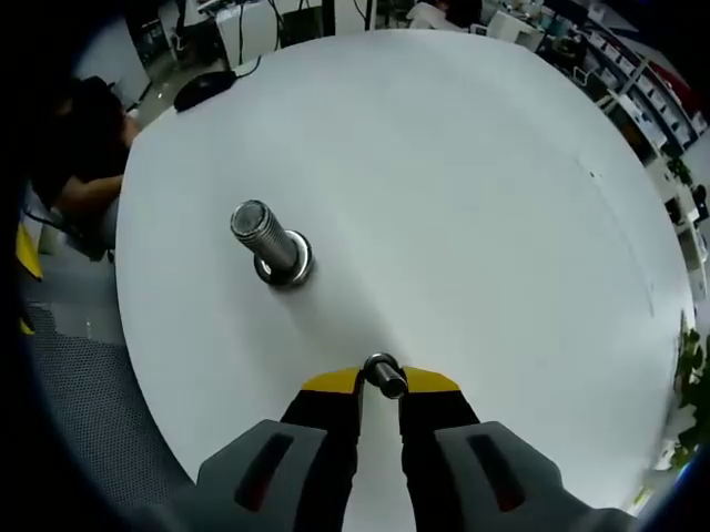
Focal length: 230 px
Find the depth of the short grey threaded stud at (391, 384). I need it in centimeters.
8.8 centimeters
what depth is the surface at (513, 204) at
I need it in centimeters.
17.5 centimeters
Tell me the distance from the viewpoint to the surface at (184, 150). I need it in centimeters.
18.2 centimeters
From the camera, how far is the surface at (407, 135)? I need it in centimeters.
19.0 centimeters
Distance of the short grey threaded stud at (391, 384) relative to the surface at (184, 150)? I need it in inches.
12.0 inches
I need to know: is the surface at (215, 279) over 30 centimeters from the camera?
no
